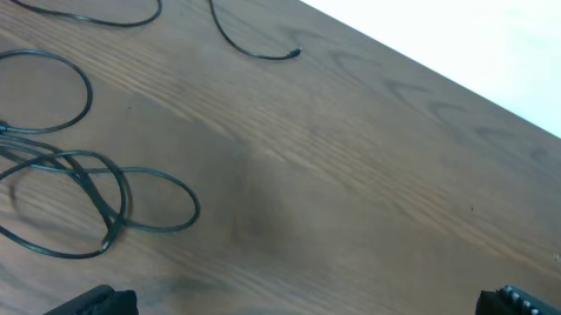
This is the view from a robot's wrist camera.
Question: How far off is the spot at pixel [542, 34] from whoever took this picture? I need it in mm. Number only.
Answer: 627

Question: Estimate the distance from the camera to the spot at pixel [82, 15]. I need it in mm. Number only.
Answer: 537

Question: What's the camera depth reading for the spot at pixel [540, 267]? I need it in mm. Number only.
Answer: 567

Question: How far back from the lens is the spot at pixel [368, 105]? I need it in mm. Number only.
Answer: 628

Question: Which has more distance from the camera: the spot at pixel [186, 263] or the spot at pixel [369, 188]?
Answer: spot at pixel [369, 188]

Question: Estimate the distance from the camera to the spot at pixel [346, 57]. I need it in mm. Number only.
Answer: 673

